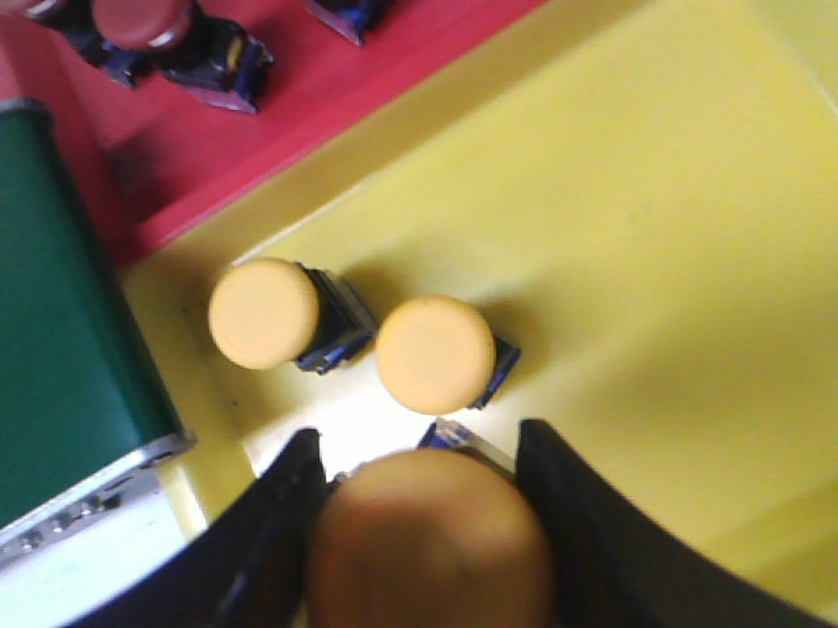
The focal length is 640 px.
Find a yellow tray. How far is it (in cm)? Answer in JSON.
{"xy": [616, 177], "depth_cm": 26.8}
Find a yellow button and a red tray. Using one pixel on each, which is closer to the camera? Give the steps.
Yellow button: pixel (263, 304), depth ≈ 21.5 cm
Red tray: pixel (159, 160), depth ≈ 31.6 cm
Depths: 21.5 < 31.6
Answer: yellow button
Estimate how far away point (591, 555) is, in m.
0.074
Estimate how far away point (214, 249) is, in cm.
29.0
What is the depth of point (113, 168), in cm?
32.0
